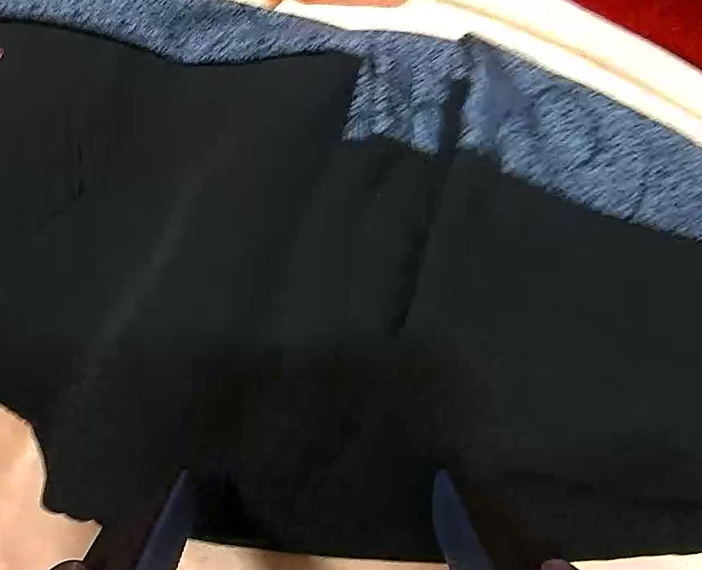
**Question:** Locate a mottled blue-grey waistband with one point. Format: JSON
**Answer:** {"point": [397, 92]}

